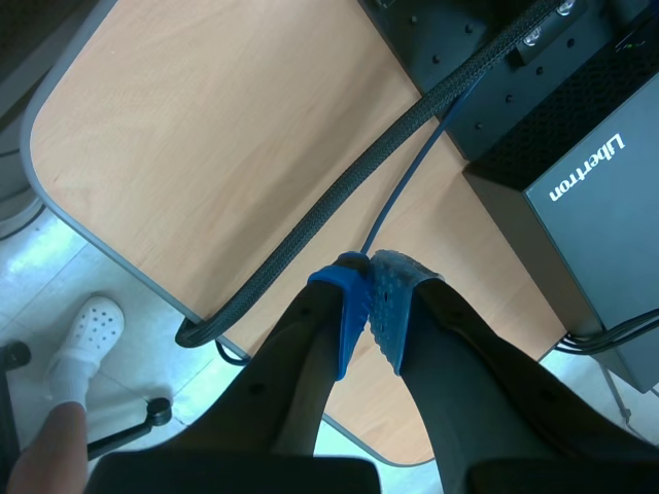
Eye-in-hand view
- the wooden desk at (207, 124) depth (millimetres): 270
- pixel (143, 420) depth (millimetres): 1143
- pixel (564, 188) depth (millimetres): 261
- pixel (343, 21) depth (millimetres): 267
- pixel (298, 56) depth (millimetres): 268
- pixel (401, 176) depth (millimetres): 313
